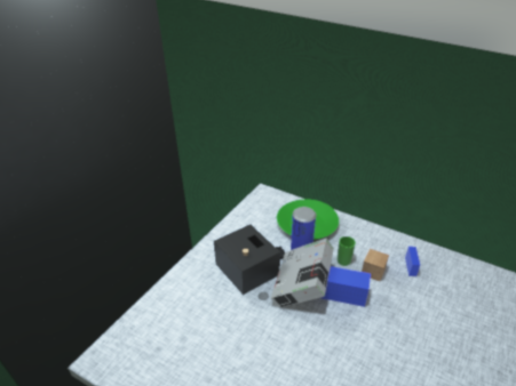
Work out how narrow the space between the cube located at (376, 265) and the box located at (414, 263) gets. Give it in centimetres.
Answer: 5.2 centimetres
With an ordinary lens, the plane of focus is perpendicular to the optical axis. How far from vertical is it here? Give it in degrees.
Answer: 36°
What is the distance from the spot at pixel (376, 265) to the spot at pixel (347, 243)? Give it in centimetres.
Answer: 9.5 centimetres
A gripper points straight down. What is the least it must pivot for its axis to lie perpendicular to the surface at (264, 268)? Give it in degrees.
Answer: 90°
